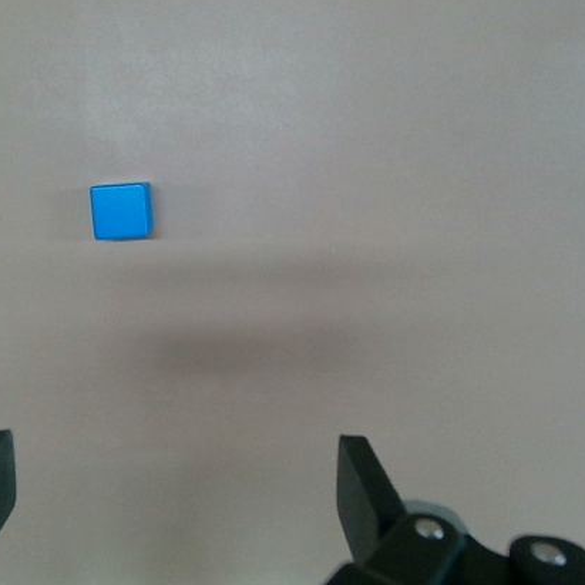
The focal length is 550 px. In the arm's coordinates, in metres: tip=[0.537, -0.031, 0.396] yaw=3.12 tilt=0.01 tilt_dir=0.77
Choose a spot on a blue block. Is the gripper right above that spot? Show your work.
Blue block: pixel (123, 207)
Where the gripper would land: (206, 255)
Error right in the image ≈ -0.074 m
Error up in the image ≈ 0.052 m
Image right, in the arm's axes = (cos(yaw), sin(yaw)) = (cos(3.12), sin(3.12)) = (-1.000, 0.022)
Image up, in the arm's axes = (-sin(yaw), cos(yaw)) = (-0.022, -1.000)
Move = error right · image right + error up · image up = -0.074 · (-1.000, 0.022) + 0.052 · (-0.022, -1.000) = (0.073, -0.054) m
Target = tip + move = (0.537, -0.031) + (0.073, -0.054) = (0.610, -0.085) m
Length of the move = √(0.073² + (-0.054)²) = 0.091 m
Lined up (within 0.02 m)? 0.091 ≥ 0.02, so no
